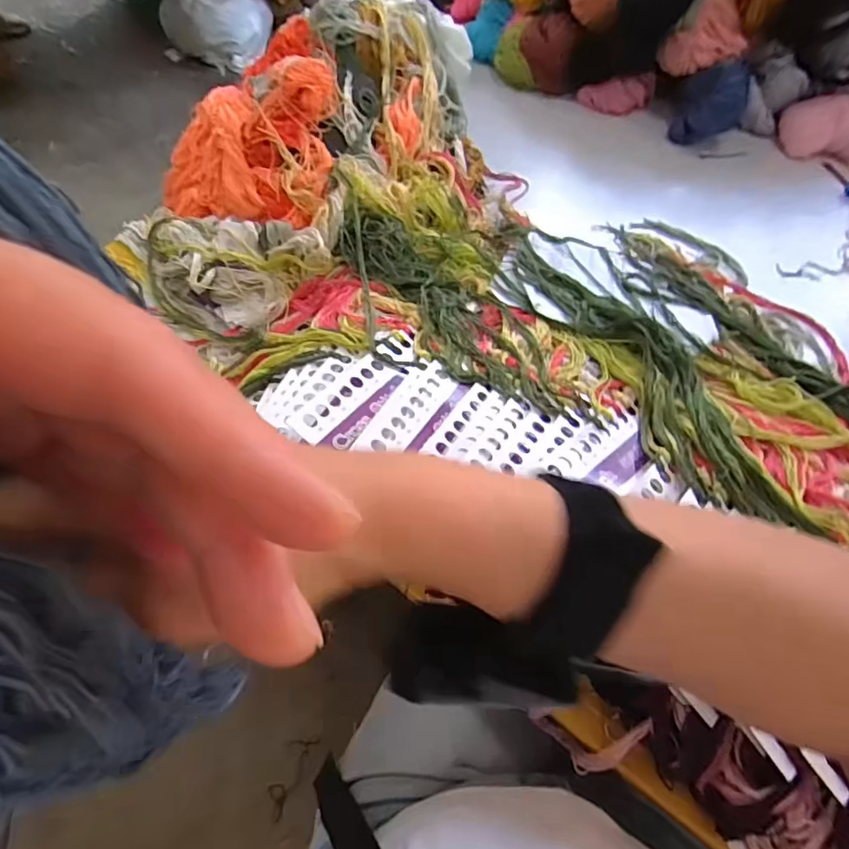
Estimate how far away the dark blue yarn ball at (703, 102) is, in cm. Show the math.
Edge pixels: (744, 61), (670, 141)
Real span: about 14.7 cm
Span in pixels = sqrt((744 - 670)^2 + (141 - 61)^2) = 109 px
Focal length: about 530 px
Depth = focal length * real span / span in pixels = 530 * 14.7 / 109 = 71.5 cm
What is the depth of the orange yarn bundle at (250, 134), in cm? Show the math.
Edge pixels: (301, 14), (301, 228)
Real span: about 24.8 cm
Span in pixels = 228 - 14 = 214 px
Depth = focal length * real span / span in pixels = 530 * 24.8 / 214 = 61.4 cm
